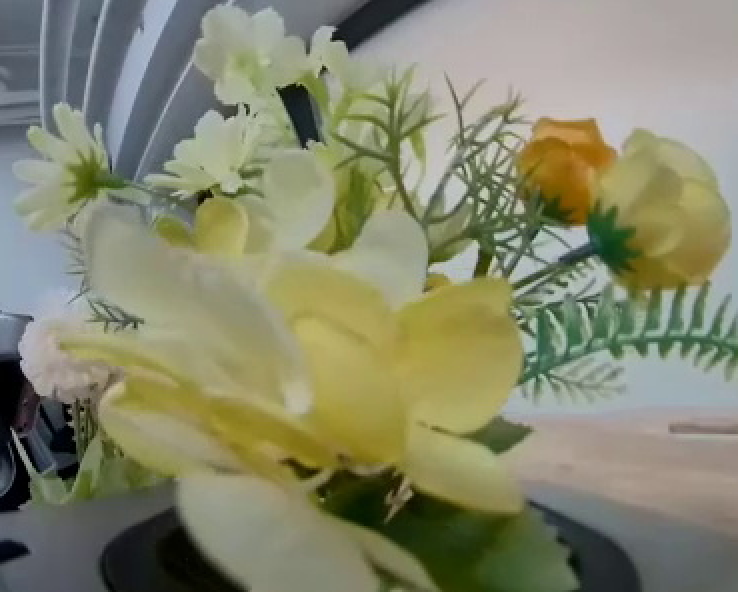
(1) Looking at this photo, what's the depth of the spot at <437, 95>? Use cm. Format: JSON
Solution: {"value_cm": 78.9}
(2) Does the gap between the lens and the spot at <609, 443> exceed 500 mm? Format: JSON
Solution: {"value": false}
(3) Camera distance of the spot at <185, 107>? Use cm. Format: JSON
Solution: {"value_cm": 117.8}
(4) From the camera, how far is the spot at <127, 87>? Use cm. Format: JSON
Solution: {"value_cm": 100.8}
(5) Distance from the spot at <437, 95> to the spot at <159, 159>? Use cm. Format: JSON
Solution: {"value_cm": 158.3}
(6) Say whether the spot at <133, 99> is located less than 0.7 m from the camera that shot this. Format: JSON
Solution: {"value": false}
